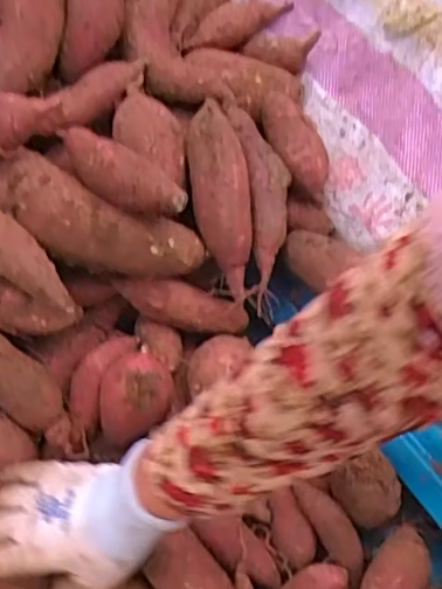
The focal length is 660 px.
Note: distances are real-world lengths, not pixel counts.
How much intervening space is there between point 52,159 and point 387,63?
0.315 m

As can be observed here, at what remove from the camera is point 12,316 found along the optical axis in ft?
1.917

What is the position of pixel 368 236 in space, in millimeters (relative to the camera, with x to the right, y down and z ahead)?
(138, -49, 620)

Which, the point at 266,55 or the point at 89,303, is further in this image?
the point at 266,55

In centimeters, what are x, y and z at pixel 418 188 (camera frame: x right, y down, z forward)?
(17.6, -8.9, 60.3)

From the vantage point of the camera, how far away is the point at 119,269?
1.954 ft

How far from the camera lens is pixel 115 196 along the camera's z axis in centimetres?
58.3

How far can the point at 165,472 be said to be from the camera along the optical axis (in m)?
0.392

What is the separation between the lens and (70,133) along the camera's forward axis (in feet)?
2.052

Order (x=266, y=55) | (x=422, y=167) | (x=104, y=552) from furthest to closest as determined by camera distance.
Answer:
(x=266, y=55)
(x=422, y=167)
(x=104, y=552)

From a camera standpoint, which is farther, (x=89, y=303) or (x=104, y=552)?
(x=89, y=303)

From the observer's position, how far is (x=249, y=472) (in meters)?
0.376

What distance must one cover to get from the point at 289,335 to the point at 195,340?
29.8 cm

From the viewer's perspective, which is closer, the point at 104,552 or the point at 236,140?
the point at 104,552

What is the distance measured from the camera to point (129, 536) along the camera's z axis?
16.29 inches

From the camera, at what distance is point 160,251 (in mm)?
584

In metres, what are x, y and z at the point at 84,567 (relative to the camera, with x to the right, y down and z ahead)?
(-0.092, 0.183, 0.425)

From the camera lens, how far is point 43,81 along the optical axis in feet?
2.163

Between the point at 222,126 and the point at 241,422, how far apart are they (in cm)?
32.0

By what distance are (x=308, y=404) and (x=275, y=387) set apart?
21 mm

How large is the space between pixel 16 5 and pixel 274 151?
24.2 centimetres

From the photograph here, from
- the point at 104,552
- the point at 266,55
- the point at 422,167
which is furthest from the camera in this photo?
the point at 266,55

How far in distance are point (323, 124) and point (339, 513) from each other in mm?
383
